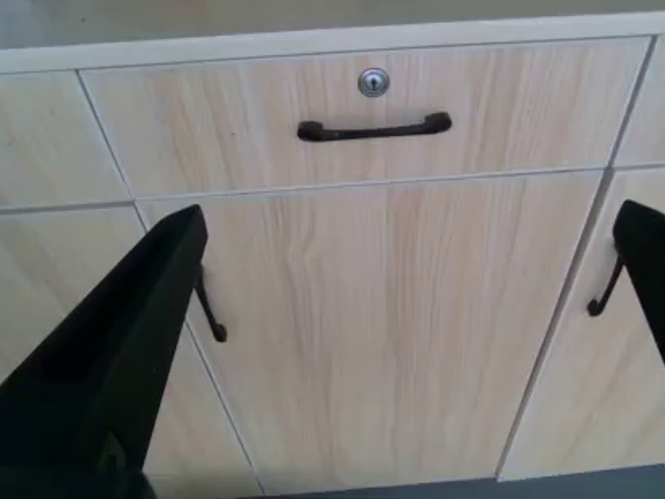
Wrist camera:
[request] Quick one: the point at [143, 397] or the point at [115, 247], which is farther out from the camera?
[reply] point at [115, 247]
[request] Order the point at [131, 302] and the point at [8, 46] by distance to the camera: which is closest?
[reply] point at [131, 302]
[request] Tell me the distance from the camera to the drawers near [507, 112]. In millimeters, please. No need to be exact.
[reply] 445
